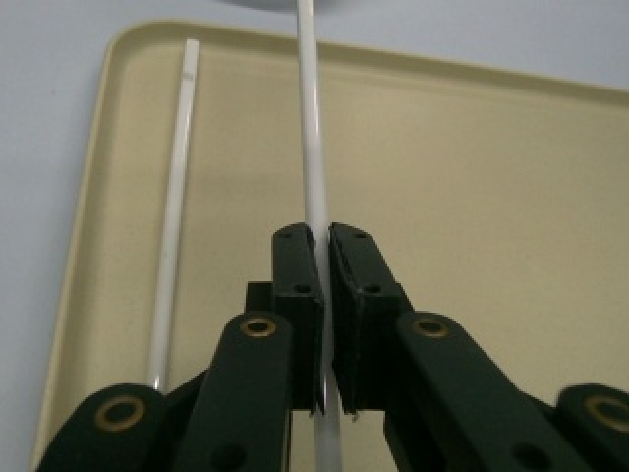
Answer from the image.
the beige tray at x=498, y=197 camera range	9.0 inches.
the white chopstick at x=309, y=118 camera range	5.2 inches.
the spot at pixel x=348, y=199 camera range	7.7 inches.
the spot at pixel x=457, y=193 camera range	8.7 inches.
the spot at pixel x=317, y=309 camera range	3.0 inches.
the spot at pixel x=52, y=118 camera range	6.9 inches.
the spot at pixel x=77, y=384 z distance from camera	4.8 inches.
